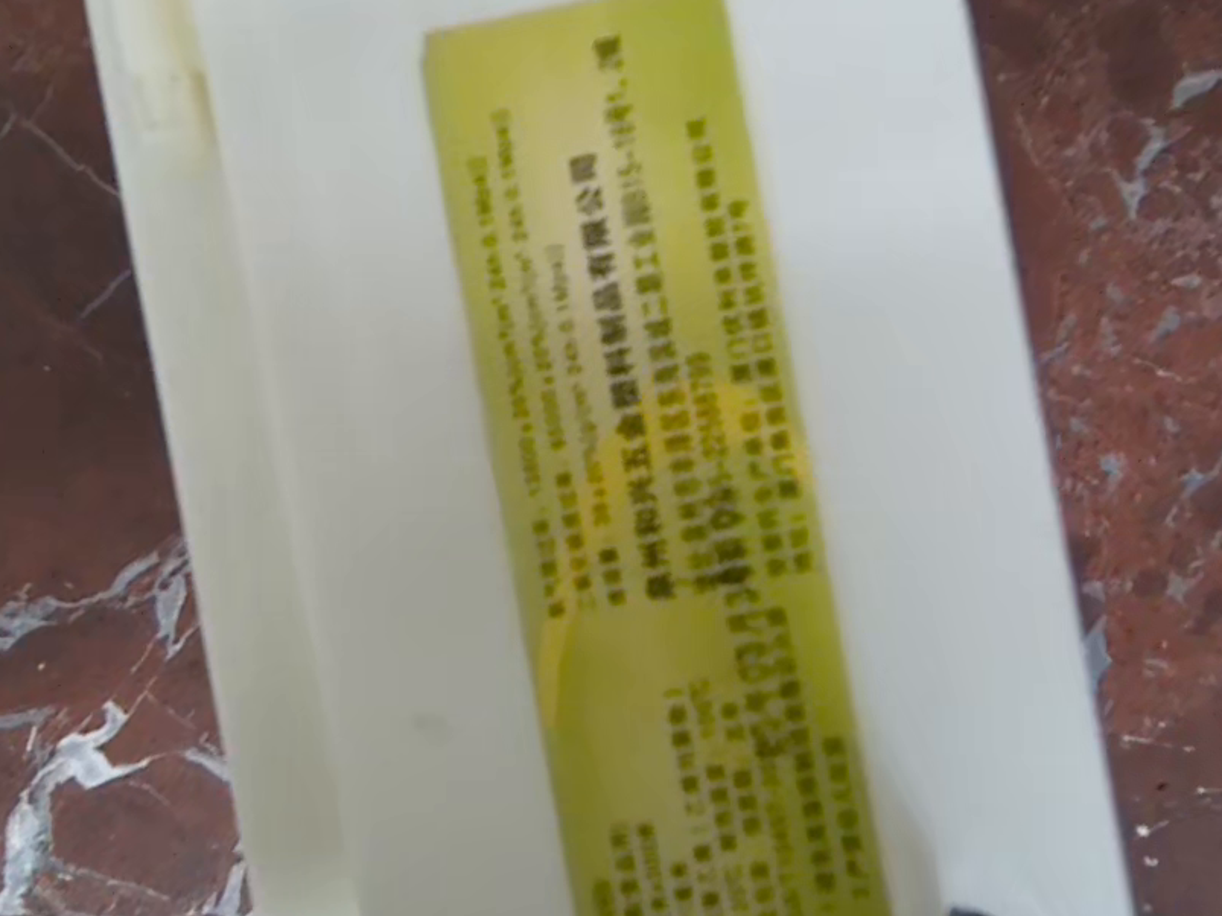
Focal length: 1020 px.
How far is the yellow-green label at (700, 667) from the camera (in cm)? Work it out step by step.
Real size ≈ 3.0 cm
Edge pixels: (538, 698), (839, 642)
Apparent size = √((839 - 538)² + (698 - 642)²) = 306 px
Distance = focal length · real size / apparent size = 1020 · 3.0 / 306 = 10.0 cm
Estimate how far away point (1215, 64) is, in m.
0.188
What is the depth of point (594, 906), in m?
0.099
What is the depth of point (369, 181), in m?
0.100
